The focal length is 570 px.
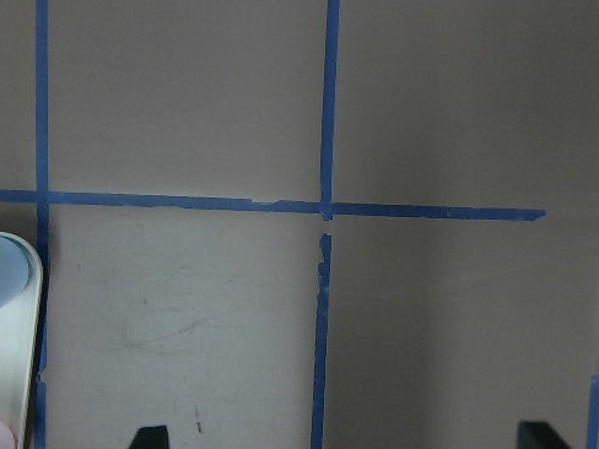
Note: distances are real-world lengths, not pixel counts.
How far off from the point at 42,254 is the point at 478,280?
0.370 metres

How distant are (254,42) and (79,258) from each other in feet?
0.765

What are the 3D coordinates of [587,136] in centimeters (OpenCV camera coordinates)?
(24.0, -7.3, 47.8)

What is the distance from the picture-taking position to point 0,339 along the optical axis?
1.578 feet

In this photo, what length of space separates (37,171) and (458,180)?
1.157 feet

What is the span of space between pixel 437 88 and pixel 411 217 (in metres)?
0.109

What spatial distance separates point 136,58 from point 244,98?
95mm

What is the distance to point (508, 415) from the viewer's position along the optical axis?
0.494 meters

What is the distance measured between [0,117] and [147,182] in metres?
0.133

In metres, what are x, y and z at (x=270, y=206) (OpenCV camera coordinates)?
(-0.024, -0.015, 0.479)

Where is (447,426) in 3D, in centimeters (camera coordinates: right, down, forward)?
(12.9, 17.6, 49.4)

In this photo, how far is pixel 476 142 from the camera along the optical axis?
477mm

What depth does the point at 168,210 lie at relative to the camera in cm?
47.9

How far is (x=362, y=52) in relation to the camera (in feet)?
1.545

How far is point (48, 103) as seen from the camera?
47.1 cm

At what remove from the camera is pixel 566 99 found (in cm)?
47.6

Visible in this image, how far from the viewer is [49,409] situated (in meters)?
0.490

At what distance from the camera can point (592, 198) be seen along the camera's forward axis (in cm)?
48.2
